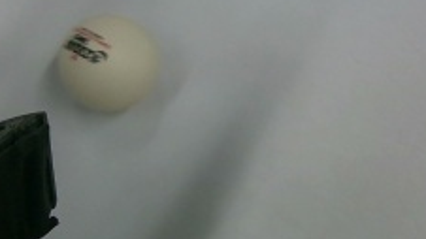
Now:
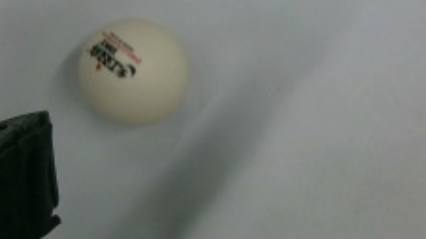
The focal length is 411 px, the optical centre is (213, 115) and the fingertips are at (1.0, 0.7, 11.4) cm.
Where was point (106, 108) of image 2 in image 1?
[82, 94]
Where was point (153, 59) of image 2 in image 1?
[123, 46]
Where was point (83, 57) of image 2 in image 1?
[61, 52]
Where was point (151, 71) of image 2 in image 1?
[121, 57]
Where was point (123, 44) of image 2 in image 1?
[94, 34]
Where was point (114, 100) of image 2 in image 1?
[88, 85]
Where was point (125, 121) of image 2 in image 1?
[100, 106]
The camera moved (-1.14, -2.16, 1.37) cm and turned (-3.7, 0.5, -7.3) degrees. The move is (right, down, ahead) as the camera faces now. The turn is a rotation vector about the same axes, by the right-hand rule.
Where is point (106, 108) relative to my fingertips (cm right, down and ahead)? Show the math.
In image 1: (82, 94)
Lens distortion: small
Without the rotation = (82, 94) rotated by (3.7, -0.5, 7.3) degrees = (83, 50)
Shift in y = 50 − 108 = -58 px
Pixels from centre = 50 − 115 = -65 px
Depth = (focal length × move down − pixels from centre × move ahead) ÷ shift = (411 × (-2.16) − (-65) × 1.37) ÷ (-58) = (-887.76 − (-89.05)) ÷ (-58) = -798.71 ÷ (-58) = 13.8 cm
Right of the camera = (x − centre x) × depth ÷ focal length = (106 − 213) × 13.8 ÷ 411 = -3.6 cm
Down from the camera = (y − centre y) × depth ÷ focal length = (108 − 115) × 13.8 ÷ 411 = -0.2 cm
From the fingertips = (right, down, depth) − fingertips = (-3.6, -0.2, 13.8) − (1.0, 0.7, 11.4) = (-4.6, -0.9, 2.4) cm
Between the fingers? no
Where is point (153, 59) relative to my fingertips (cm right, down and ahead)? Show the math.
In image 1: (123, 46)
Lens distortion: small
Without the rotation = (123, 46) rotated by (3.7, -0.5, 7.3) degrees = (129, 7)
Shift in y = 7 − 59 = -52 px
Pixels from centre = 7 − 115 = -108 px
Depth = (focal length × move down − pixels from centre × move ahead) ÷ shift = (411 × (-2.16) − (-108) × 1.37) ÷ (-52) = (-887.76 − (-147.96)) ÷ (-52) = -739.8 ÷ (-52) = 14.2 cm
Right of the camera = (x − centre x) × depth ÷ focal length = (153 − 213) × 14.2 ÷ 411 = -2.1 cm
Down from the camera = (y − centre y) × depth ÷ focal length = (59 − 115) × 14.2 ÷ 411 = -1.9 cm
From the fingertips = (right, down, depth) − fingertips = (-2.1, -1.9, 14.2) − (1.0, 0.7, 11.4) = (-3.1, -2.6, 2.8) cm
Between the fingers? no
